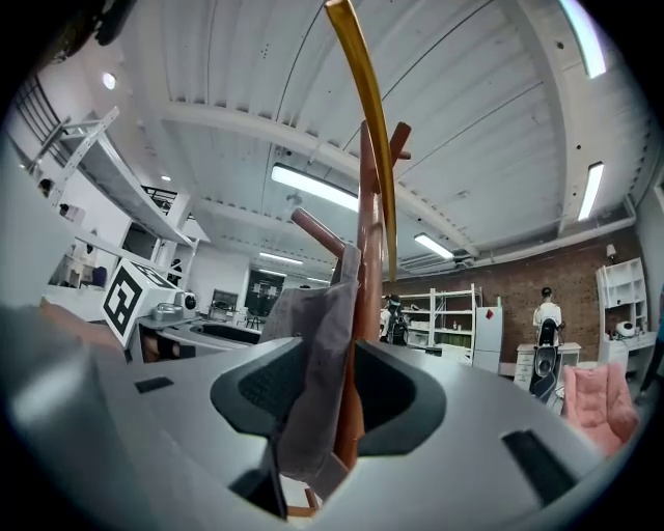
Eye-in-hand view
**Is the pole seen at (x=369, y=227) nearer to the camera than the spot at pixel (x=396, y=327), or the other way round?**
The pole seen at (x=369, y=227)

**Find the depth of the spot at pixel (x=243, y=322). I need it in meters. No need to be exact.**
About 5.11 meters

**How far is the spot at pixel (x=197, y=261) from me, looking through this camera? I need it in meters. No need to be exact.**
About 4.42 meters

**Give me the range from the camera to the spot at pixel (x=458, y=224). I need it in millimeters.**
About 2228 millimeters

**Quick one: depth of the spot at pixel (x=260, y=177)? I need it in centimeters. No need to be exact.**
About 193 centimeters

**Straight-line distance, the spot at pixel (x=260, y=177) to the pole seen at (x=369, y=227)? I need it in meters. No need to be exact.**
About 2.34 meters

